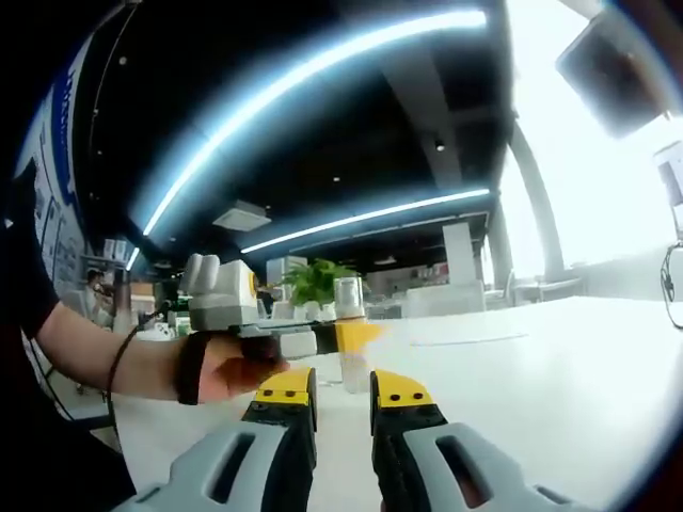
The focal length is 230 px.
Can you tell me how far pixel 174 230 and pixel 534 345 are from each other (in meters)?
5.422

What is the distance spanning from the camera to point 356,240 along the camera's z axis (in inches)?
204.85

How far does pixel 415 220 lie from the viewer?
14.826ft

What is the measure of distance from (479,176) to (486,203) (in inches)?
42.06

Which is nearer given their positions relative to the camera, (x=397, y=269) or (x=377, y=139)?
(x=377, y=139)

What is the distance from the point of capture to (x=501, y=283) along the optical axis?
3690 millimetres

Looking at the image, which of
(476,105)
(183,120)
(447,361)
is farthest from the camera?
(476,105)

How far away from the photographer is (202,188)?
2.850m

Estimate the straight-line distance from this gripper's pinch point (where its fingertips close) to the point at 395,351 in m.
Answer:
0.387

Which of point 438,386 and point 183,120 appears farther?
point 183,120

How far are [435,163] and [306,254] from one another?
3.722 meters

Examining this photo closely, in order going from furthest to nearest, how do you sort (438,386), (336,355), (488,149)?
(488,149) → (336,355) → (438,386)

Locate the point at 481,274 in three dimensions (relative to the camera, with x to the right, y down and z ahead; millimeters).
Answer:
(2968, 250, 4610)

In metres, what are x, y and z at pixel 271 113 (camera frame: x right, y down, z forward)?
(-0.867, -1.612, 1.929)

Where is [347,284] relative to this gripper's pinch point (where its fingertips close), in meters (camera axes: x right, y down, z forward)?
(-0.017, -0.034, 0.109)

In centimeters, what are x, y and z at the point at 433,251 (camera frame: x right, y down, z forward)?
(197.9, -30.7, 527.9)

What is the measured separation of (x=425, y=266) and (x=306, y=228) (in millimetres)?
2861

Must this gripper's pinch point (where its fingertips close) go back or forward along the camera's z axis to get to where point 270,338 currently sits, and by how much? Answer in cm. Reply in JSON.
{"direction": "forward", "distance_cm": 4.6}

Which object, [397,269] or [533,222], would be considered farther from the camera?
[397,269]

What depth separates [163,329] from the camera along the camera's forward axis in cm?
51.5

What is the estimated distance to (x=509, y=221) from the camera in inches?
113.39

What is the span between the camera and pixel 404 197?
146.24 inches

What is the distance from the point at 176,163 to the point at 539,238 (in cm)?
450.8

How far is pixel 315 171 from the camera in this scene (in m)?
2.969

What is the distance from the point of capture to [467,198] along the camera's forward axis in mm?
3772

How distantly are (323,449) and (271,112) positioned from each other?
8.677 feet

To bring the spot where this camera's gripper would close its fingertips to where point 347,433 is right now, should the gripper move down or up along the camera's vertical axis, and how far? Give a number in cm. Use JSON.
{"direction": "down", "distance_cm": 10.0}
